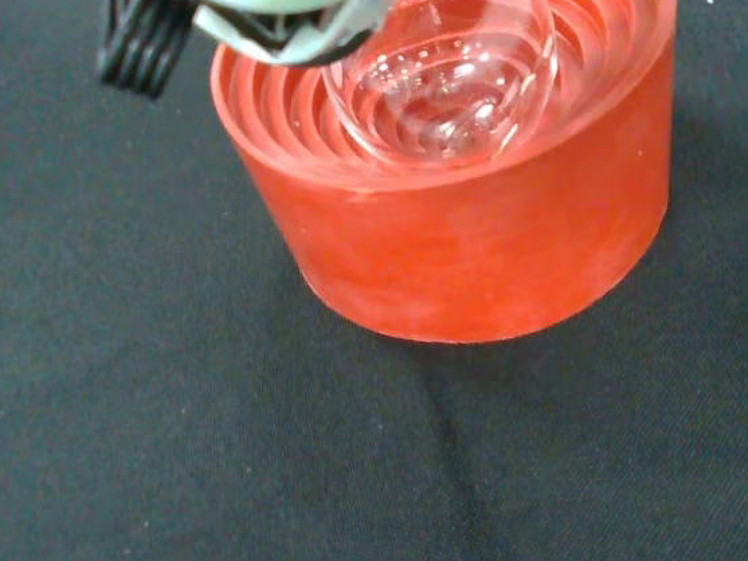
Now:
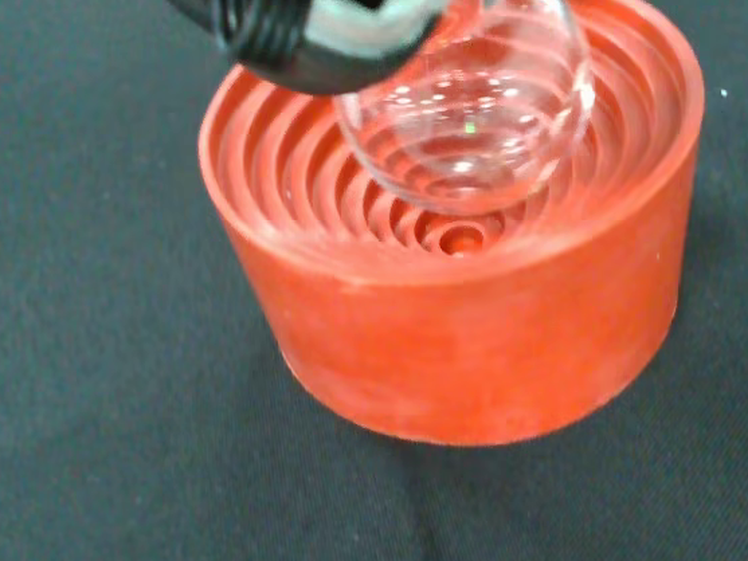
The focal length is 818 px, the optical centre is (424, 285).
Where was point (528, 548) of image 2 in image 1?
[535, 426]
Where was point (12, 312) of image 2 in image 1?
[52, 255]
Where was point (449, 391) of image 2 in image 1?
[455, 290]
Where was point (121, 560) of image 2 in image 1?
[173, 461]
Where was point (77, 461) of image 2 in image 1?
[125, 380]
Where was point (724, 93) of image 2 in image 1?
[710, 1]
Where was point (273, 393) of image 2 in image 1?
[297, 310]
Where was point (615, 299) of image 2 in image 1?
[602, 194]
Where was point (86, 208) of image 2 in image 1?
[110, 157]
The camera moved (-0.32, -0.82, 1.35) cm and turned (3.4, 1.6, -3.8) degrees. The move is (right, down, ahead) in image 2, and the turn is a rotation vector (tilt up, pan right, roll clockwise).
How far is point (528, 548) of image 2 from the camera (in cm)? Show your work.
In image 1: (535, 426)
Lens distortion: small
Without the rotation = (535, 426) rotated by (-3.4, -1.6, 3.8) degrees = (502, 482)
Parallax in y = 482 - 548 = -66 px
Pixels from centre = 482 - 285 = 197 px
Depth = (focal length * move down - pixels from centre * move ahead) / parallax = (818 * (-0.82) - 197 * 1.35) / (-66) = (-670.76 - 265.95) / (-66) = -936.71 / (-66) = 14.2 cm
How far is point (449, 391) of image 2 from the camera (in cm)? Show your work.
In image 1: (455, 290)
Lens distortion: small
Without the rotation = (455, 290) rotated by (-3.4, -1.6, 3.8) degrees = (430, 340)
Parallax in y = 340 - 391 = -51 px
Pixels from centre = 340 - 285 = 55 px
Depth = (focal length * move down - pixels from centre * move ahead) / parallax = (818 * (-0.82) - 55 * 1.35) / (-51) = (-670.76 - 74.25) / (-51) = -745.01 / (-51) = 14.6 cm
